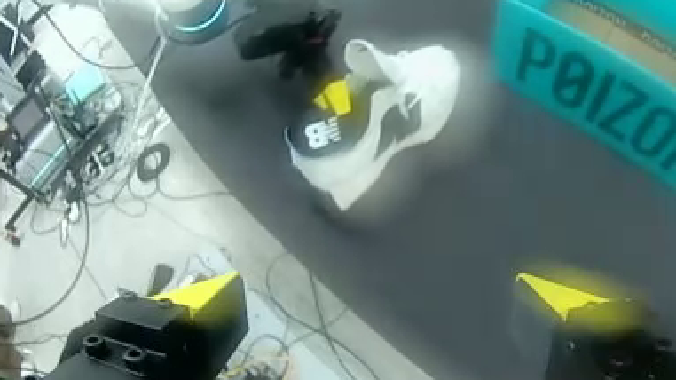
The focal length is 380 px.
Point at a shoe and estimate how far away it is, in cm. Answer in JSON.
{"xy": [393, 100], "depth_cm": 45.1}
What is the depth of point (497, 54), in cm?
52.8
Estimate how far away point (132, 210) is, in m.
1.401
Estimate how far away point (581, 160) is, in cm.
47.8
